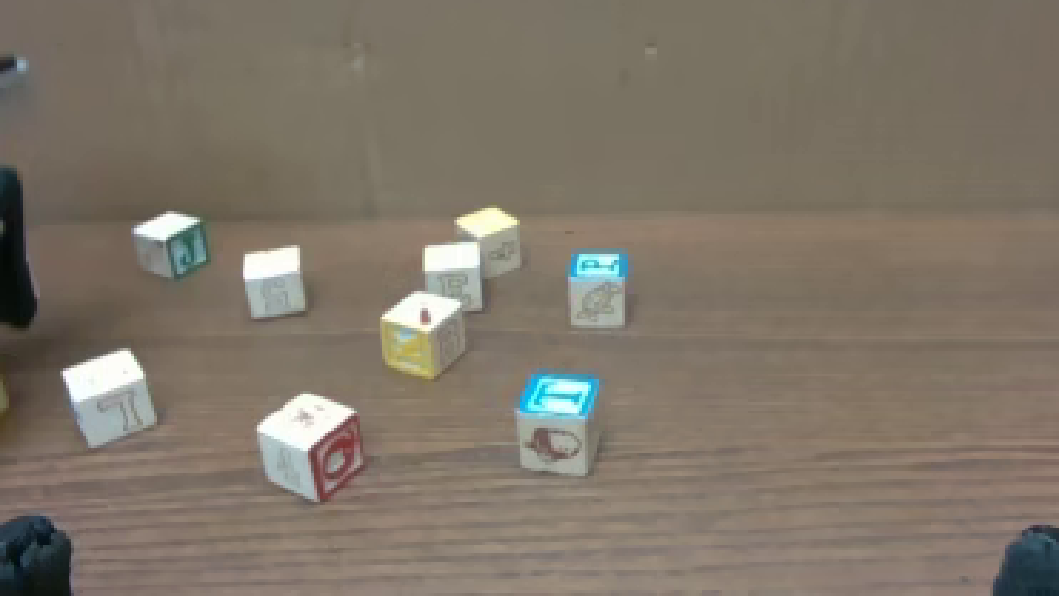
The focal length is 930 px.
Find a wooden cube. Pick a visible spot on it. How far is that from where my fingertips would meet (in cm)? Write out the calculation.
Where the fingertips would meet: pixel (554, 573), depth ≈ 9.5 cm
Wooden cube: pixel (309, 434), depth ≈ 37.9 cm
Ahead = object depth − fingertip depth = 37.9 − 9.5 = 28.4 cm
Right of the fingertips ≈ -10.1 cm
Down from the fingertips ≈ 4.8 cm
Total distance = √(ahead² + right² + down²) = √(28.4² + (-10.1)² + 4.8²) = 30.5 cm
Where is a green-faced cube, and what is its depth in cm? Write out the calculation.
Position in the image: (169, 238)
Edges: (140, 261), (203, 229)
Apparent span = √((203 − 140)² + (261 − 229)²) = 71 px
Physical span ≈ 4.3 cm
Distance = focal length × physical span / apparent span = 930 × 4.3 / 71 = 56.3 cm
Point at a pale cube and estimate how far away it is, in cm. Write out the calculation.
Position in the image: (104, 383)
Edges: (97, 358), (122, 434)
Apparent span = √((122 − 97)² + (434 − 358)²) = 80 px
Physical span ≈ 3.7 cm
Distance = focal length × physical span / apparent span = 930 × 3.7 / 80 = 43.0 cm
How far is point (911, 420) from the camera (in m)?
0.414
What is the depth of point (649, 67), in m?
0.598
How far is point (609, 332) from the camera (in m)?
0.498
